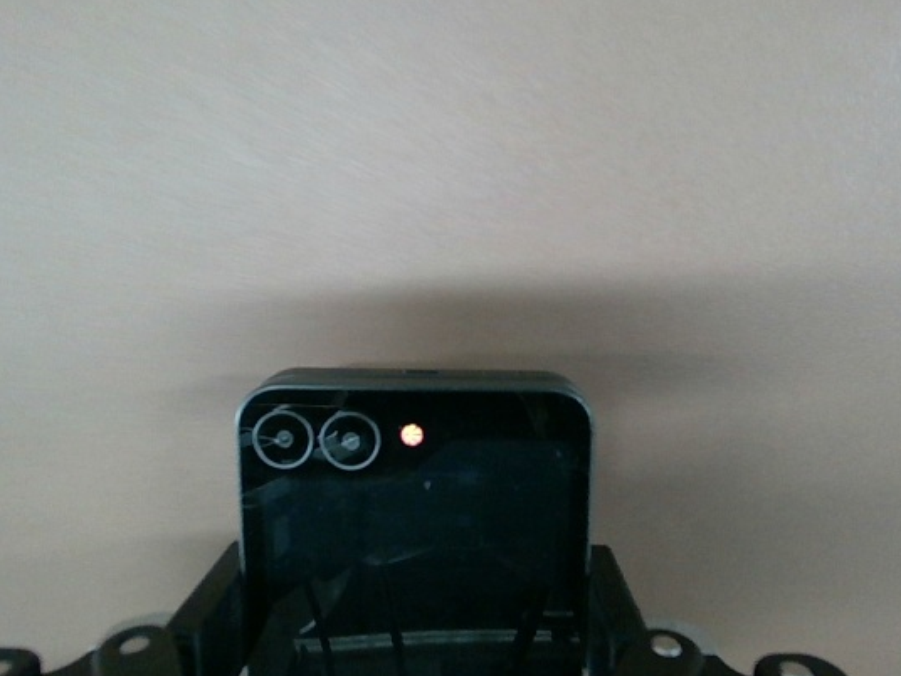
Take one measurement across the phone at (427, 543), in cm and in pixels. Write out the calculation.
Physical size: about 7.0 cm
Endpoints: (242, 543), (587, 543)
Apparent size = 587 - 242 = 345 px
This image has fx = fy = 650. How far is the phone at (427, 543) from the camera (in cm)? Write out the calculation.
Distance from the camera = focal length * physical size / apparent size = 650 * 7.0 / 345 = 13.2 cm
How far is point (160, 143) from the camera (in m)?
0.159
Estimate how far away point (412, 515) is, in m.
0.131
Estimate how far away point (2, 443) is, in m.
0.167
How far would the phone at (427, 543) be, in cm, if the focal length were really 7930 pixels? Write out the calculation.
Distance from the camera = focal length * physical size / apparent size = 7930 * 7.0 / 345 = 160.9 cm
